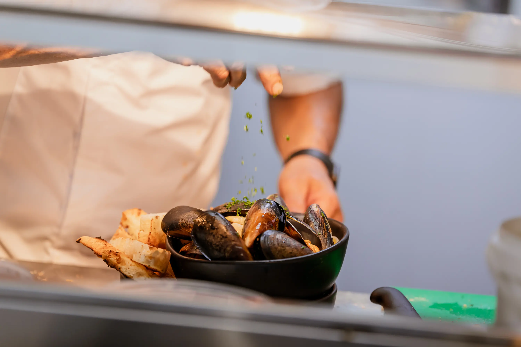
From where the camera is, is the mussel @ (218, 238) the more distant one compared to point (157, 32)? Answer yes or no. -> Yes.
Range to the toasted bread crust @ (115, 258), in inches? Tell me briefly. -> The toasted bread crust @ (115, 258) sits about 21 inches away.
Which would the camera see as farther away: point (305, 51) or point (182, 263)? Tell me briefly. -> Looks like point (182, 263).
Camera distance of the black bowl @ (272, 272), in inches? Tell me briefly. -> 19 inches.
